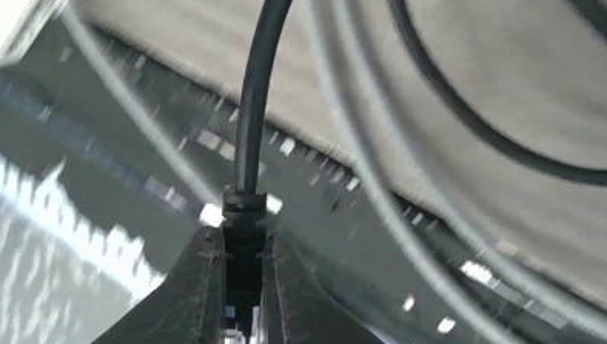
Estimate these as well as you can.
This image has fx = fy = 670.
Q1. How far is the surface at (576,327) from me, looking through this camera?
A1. About 0.242 m

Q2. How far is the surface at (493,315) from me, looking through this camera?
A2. About 0.257 m

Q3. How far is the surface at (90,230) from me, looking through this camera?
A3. About 0.352 m

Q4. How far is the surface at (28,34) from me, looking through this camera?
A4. About 0.316 m

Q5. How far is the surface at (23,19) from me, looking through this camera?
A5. About 0.299 m

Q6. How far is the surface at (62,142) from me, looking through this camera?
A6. About 0.338 m

